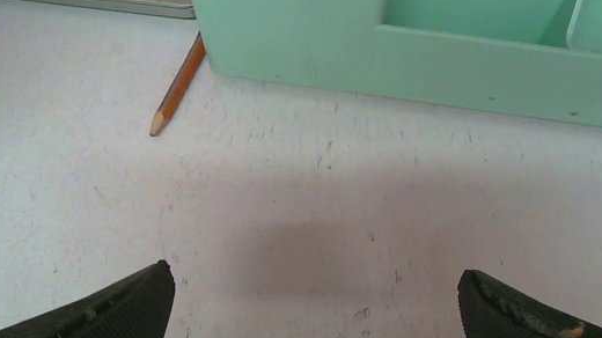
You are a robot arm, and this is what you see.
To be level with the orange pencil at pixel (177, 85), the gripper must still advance 12 centimetres.
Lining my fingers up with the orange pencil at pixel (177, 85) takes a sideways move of 7 centimetres left.
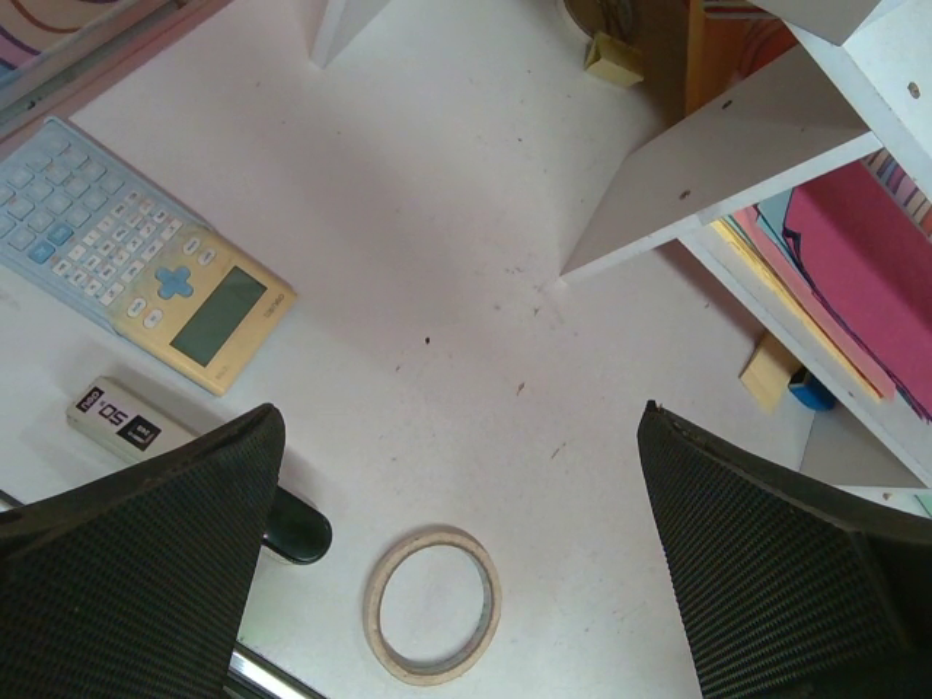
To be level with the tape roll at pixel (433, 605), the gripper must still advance 3 centimetres.
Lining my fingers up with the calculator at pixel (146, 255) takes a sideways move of 18 centimetres left.
